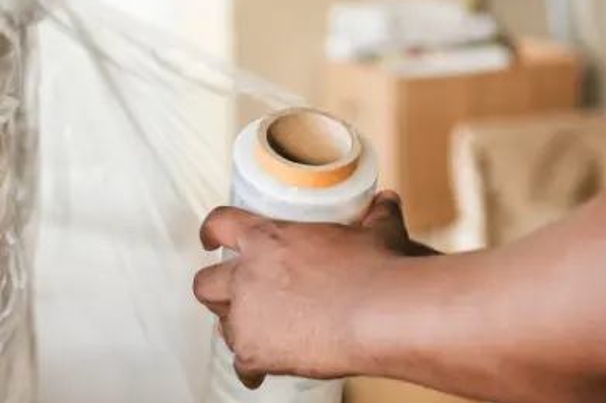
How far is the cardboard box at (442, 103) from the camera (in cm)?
159.5
